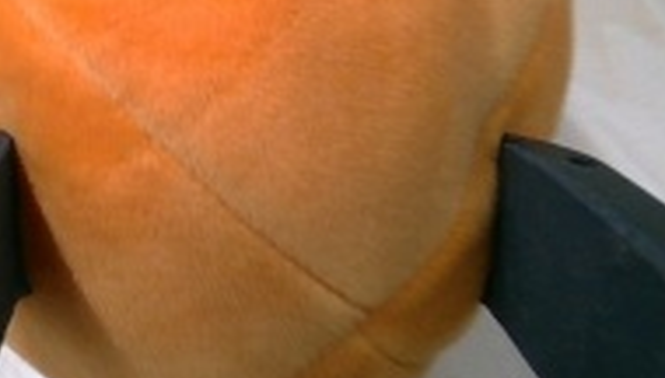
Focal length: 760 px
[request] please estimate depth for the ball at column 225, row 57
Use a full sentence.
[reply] The ball at column 225, row 57 lies at roughly 8.0cm from the camera.
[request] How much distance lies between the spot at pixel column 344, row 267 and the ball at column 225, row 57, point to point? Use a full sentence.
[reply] Measured in 3D, the distance from the spot at pixel column 344, row 267 to the ball at column 225, row 57 is 2.7cm.
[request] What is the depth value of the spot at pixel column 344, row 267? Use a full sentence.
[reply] The depth of the spot at pixel column 344, row 267 is 8.7cm.
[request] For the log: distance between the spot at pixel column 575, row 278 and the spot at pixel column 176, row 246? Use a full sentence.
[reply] A straight line from the spot at pixel column 575, row 278 to the spot at pixel column 176, row 246 would be 4.2cm long.
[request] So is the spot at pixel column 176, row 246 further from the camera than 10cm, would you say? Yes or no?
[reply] no
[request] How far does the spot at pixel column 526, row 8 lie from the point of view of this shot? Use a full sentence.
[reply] From the look of it, the spot at pixel column 526, row 8 is 9.5cm from the camera.
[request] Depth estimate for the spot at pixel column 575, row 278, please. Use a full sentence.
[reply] The depth of the spot at pixel column 575, row 278 is 8.7cm.
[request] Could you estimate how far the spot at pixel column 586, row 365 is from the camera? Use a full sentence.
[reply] The z-distance from the camera to the spot at pixel column 586, row 365 is 8.7cm.
